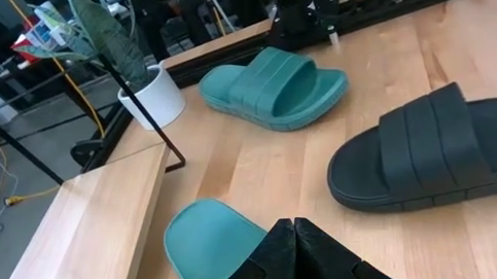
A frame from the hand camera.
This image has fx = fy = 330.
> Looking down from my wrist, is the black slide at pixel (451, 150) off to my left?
No
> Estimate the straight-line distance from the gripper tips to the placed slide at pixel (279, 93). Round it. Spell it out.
Thirty-four centimetres
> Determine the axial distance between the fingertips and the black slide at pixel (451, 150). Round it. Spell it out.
Fourteen centimetres
